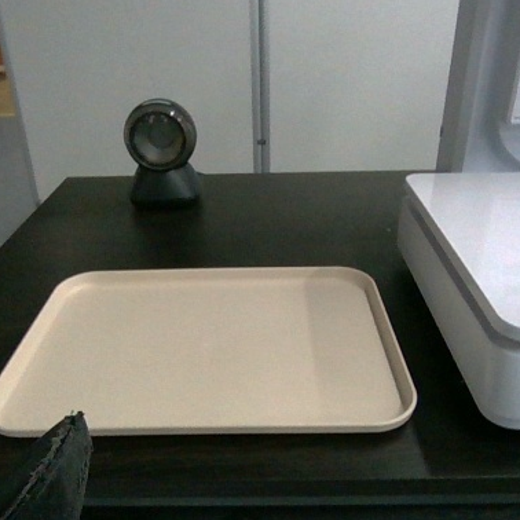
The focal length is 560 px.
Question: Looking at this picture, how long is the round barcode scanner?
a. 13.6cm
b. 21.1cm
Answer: a

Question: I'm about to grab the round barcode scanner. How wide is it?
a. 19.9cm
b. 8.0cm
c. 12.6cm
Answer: b

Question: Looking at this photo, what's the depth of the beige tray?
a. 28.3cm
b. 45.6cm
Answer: b

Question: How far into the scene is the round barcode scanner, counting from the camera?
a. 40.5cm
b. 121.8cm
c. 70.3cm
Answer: c

